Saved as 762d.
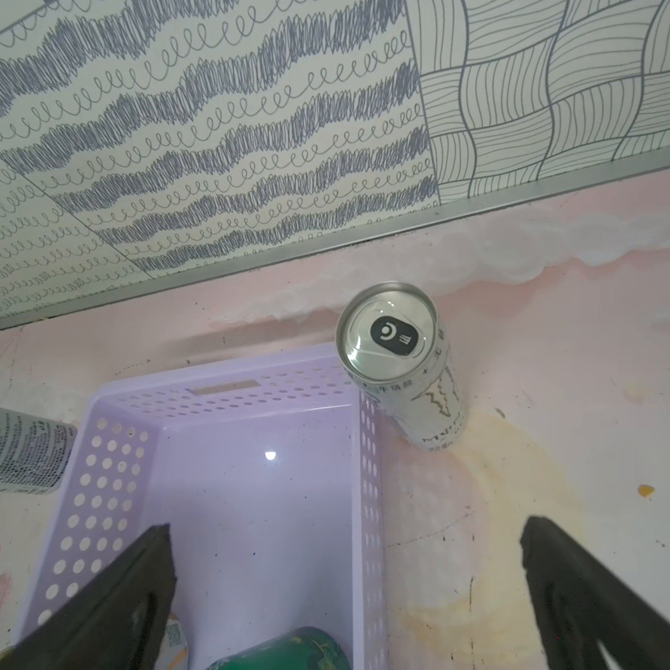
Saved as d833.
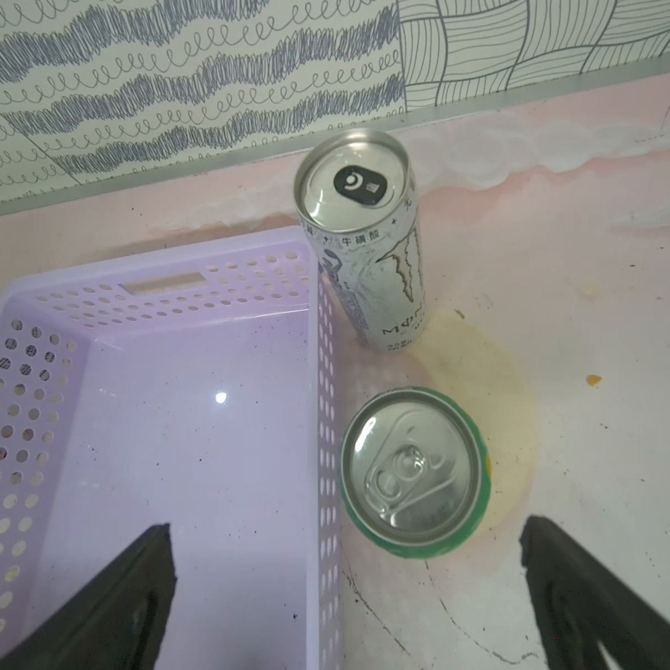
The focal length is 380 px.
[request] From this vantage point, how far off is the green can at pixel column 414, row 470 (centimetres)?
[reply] 14.7
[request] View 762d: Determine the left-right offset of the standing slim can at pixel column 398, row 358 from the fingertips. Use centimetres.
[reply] right 2.5
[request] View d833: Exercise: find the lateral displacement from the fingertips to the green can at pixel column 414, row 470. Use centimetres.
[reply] right 2.6
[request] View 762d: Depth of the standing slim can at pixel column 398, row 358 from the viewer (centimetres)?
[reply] 18.2
